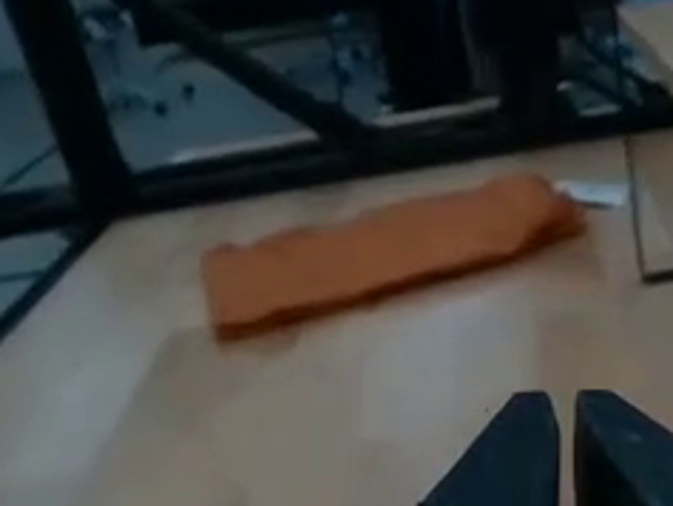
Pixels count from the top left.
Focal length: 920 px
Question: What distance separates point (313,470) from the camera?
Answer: 40.2 centimeters.

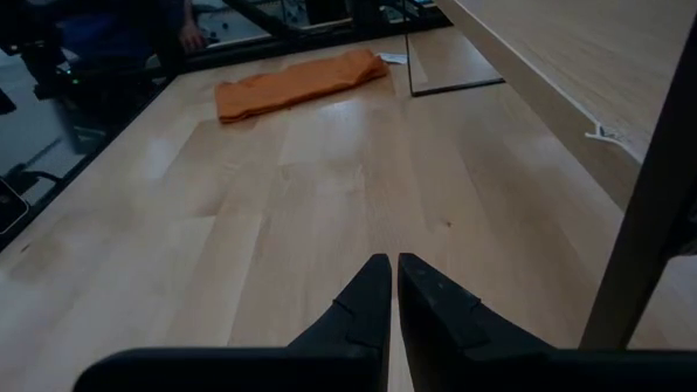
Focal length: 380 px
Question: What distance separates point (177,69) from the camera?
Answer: 71.2 centimeters.

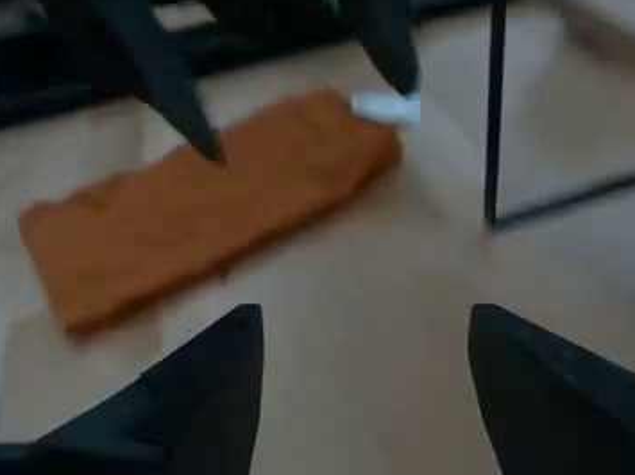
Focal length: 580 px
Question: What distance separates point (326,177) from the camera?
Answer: 36.6 centimeters.

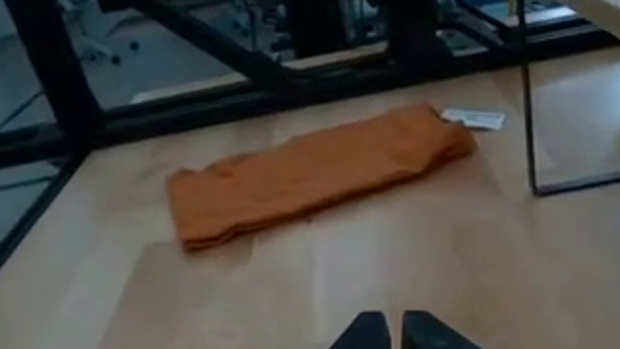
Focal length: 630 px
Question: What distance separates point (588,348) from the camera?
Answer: 28.2 centimeters.

